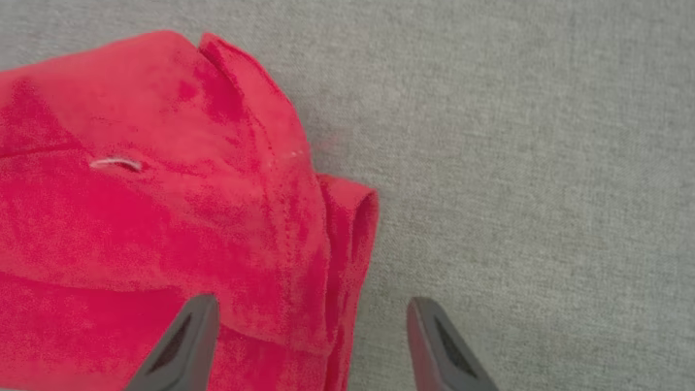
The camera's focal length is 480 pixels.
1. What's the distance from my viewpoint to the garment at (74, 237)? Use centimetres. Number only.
15.7
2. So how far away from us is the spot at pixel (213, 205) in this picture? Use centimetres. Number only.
13.6
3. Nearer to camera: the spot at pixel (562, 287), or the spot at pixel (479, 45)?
spot at pixel (562, 287)
